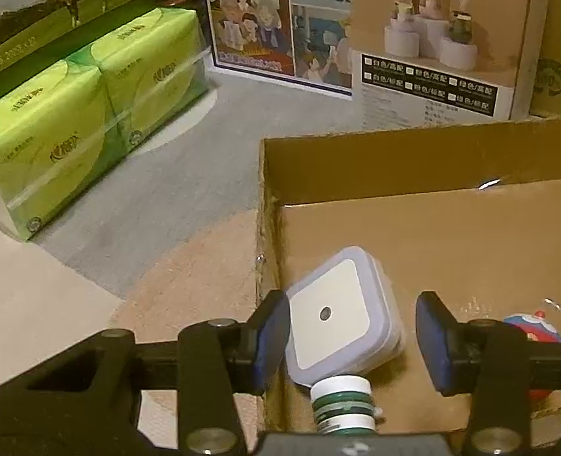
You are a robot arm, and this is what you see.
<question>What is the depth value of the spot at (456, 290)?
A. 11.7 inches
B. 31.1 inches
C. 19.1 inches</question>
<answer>A</answer>
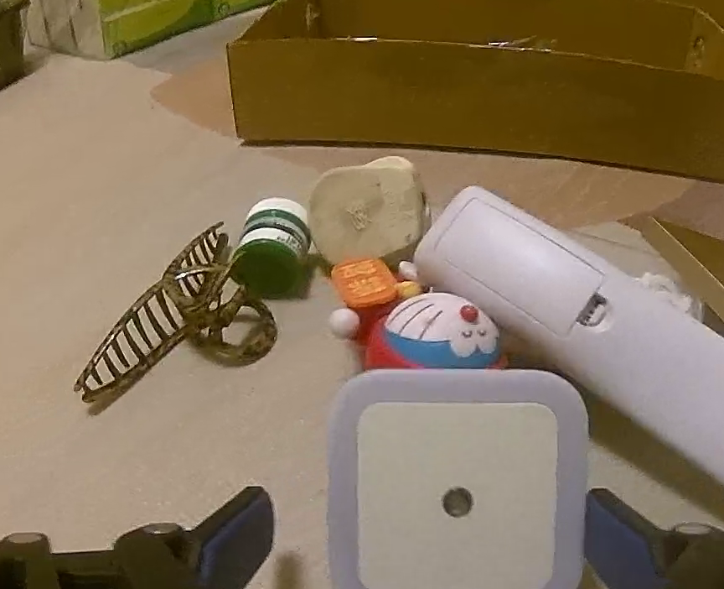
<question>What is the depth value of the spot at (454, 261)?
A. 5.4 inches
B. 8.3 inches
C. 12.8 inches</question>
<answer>B</answer>
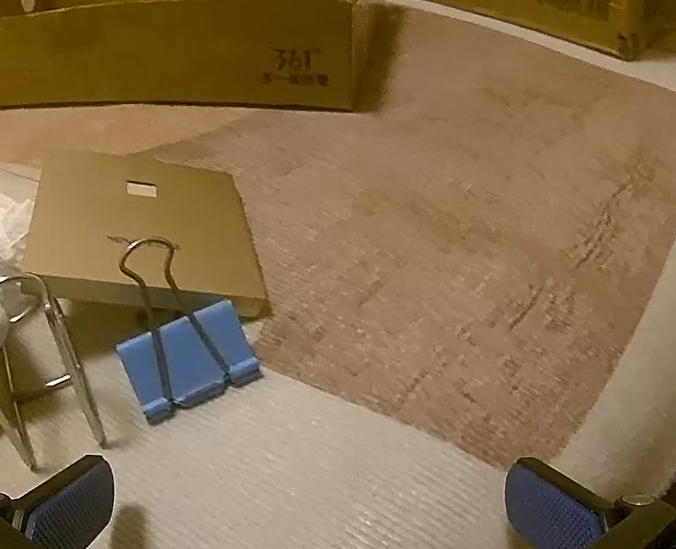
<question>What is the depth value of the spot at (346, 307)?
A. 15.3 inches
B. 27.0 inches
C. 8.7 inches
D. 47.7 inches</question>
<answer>C</answer>
